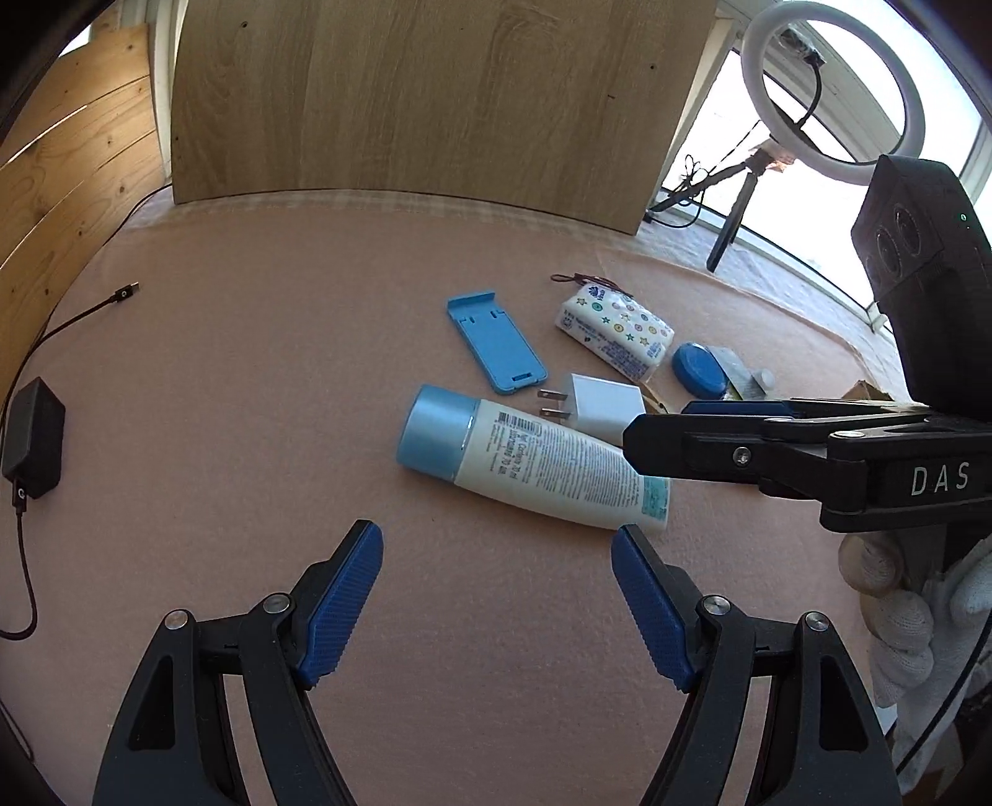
object width the blue lid seen at (439, 421): 28 millimetres
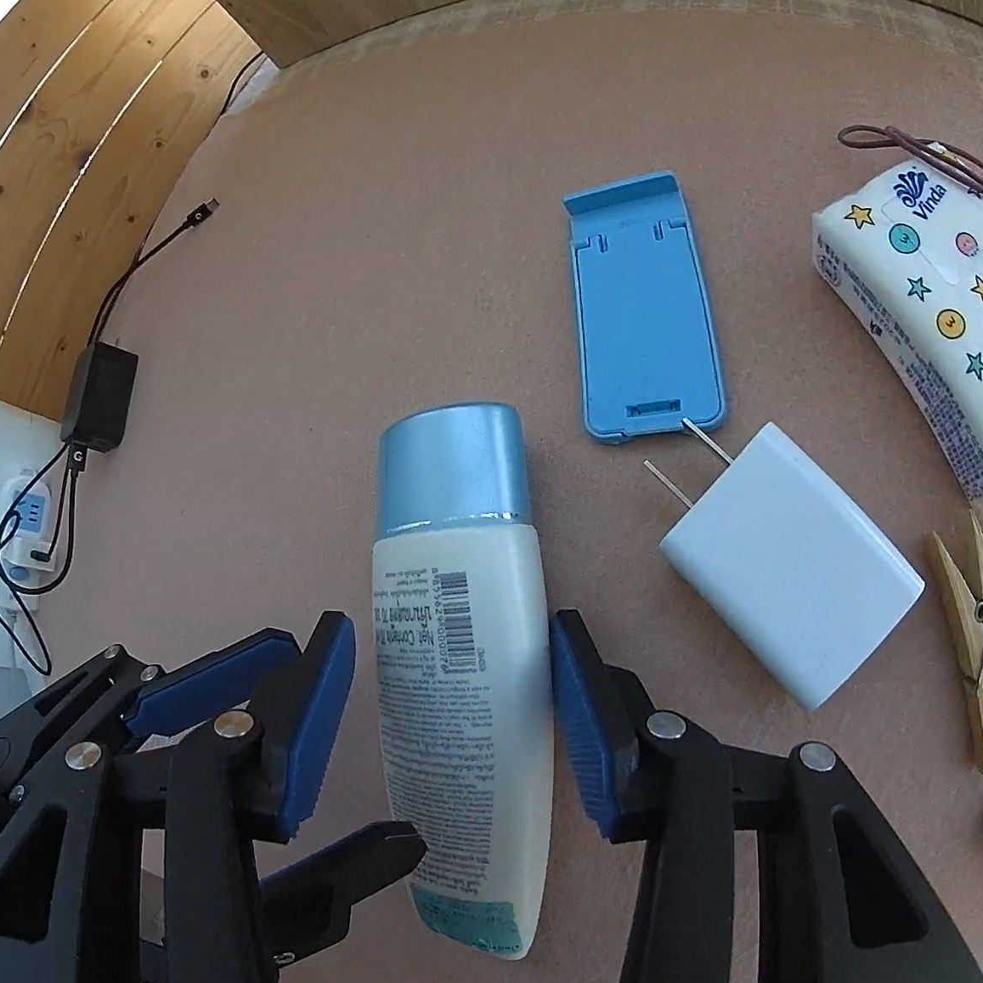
object width the light-blue cap seen at (452, 465): 35 millimetres
